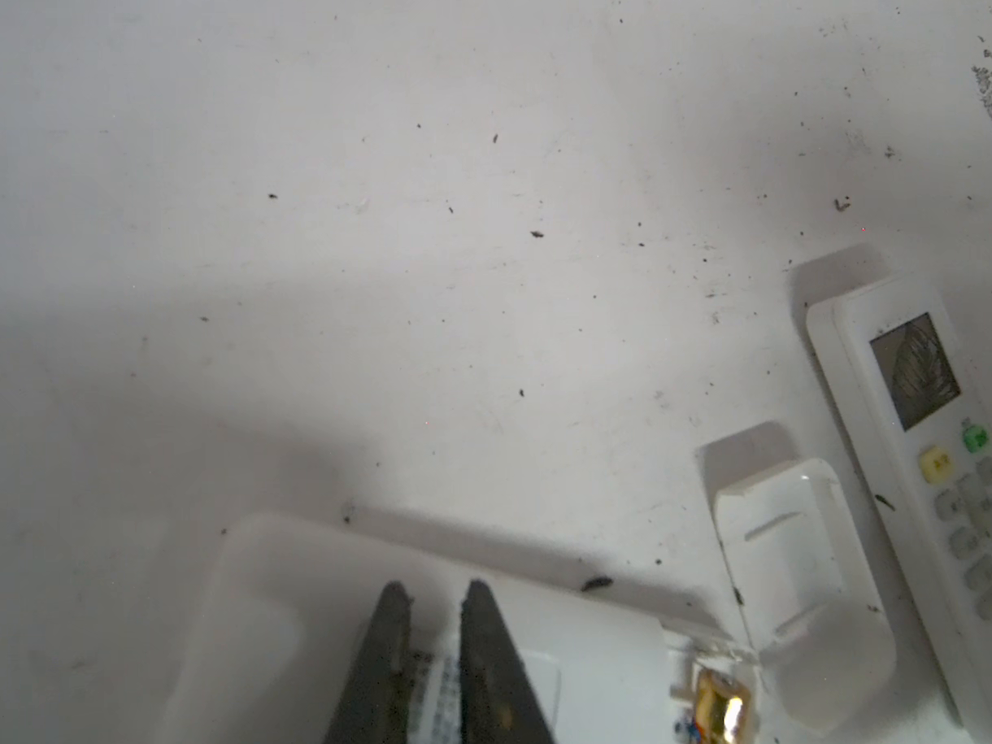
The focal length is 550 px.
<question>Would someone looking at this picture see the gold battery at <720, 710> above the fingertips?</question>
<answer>no</answer>
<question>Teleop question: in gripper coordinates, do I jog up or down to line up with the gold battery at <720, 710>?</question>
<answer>down</answer>
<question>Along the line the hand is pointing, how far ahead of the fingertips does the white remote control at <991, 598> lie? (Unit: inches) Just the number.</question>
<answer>1.6</answer>
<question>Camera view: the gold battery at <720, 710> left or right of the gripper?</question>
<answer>right</answer>
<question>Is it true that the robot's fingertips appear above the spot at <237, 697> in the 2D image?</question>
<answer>yes</answer>
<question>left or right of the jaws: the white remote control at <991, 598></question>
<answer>right</answer>
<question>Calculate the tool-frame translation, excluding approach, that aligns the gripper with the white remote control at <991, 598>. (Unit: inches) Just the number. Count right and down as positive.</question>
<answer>(6.4, 2.2)</answer>
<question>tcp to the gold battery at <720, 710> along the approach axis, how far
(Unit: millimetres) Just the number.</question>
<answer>7</answer>
